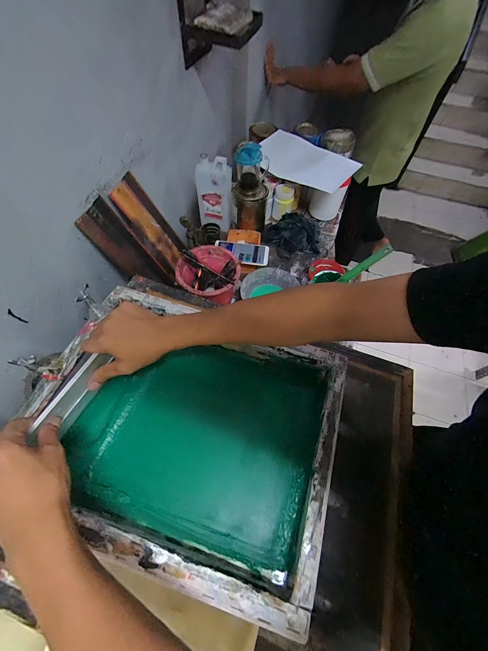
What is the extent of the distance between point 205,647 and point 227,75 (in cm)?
131.1

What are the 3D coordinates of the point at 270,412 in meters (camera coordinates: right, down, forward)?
(0.045, 0.147, 0.438)

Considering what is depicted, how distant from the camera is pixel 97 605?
201 millimetres

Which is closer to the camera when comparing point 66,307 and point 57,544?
point 57,544

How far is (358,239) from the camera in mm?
1710

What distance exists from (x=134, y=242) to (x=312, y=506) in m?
0.62

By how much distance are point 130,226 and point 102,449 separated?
473 mm

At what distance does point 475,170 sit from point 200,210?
91.62 inches

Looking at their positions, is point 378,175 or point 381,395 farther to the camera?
point 378,175

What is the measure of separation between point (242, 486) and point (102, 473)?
200 mm

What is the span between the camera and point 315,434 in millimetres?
412

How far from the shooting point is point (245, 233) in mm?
796

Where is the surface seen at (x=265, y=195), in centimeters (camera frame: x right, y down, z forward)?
(6.3, -37.6, 74.6)

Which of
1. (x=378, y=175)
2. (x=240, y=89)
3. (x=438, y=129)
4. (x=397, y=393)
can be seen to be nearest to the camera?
(x=397, y=393)

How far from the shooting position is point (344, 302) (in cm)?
28.1

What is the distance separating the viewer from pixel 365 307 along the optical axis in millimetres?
272

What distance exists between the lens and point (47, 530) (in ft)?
0.74

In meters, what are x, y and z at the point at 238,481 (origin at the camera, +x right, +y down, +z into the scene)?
(-0.009, 0.230, 0.381)

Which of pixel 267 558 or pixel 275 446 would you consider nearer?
pixel 267 558

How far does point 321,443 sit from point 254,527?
0.14 m

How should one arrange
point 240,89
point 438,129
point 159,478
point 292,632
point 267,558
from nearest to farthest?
point 292,632
point 267,558
point 159,478
point 240,89
point 438,129

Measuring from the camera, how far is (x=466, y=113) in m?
1.80

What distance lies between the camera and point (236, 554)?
333 millimetres
